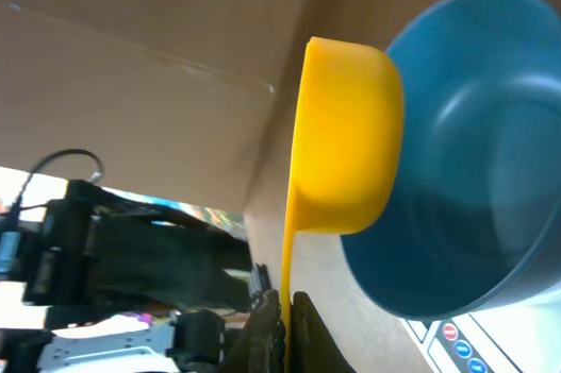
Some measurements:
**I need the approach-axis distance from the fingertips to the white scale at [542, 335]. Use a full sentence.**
Depth-wise, along the approach, the white scale at [542, 335] lies in front of the fingers by 2 inches.

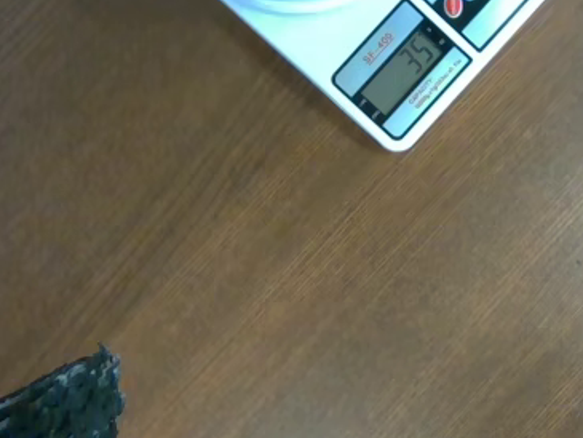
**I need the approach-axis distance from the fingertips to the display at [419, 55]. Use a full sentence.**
Depth-wise, along the approach, the display at [419, 55] lies in front of the fingers by 10 inches.

